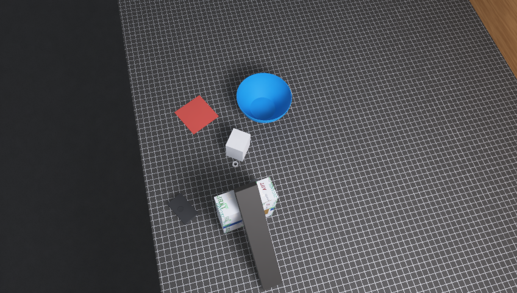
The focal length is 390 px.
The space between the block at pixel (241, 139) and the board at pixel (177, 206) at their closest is 141 millimeters.
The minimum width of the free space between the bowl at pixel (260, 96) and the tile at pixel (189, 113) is 66 millimeters.
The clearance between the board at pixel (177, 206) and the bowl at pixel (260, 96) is 236 millimeters.
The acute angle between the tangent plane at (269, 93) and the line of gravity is 41 deg.
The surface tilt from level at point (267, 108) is 0 deg.
